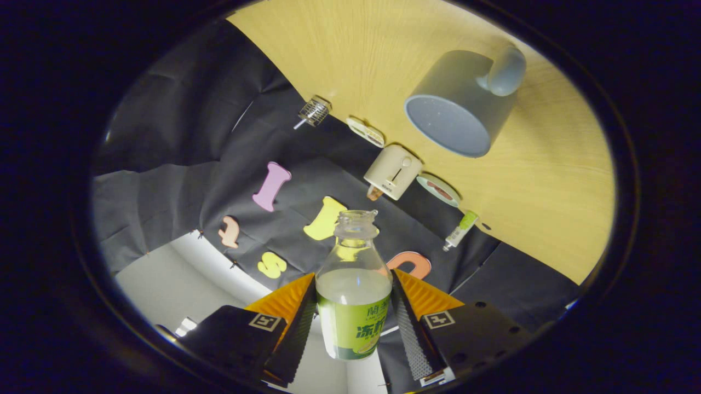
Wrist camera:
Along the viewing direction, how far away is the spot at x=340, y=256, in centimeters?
11.3 cm.
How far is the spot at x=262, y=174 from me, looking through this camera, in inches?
34.6 in.
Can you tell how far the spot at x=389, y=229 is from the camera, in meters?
0.863 m.
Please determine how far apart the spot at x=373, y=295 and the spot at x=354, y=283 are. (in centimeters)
1.6 cm.
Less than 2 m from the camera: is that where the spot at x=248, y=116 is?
Yes.
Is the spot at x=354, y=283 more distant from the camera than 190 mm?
No.
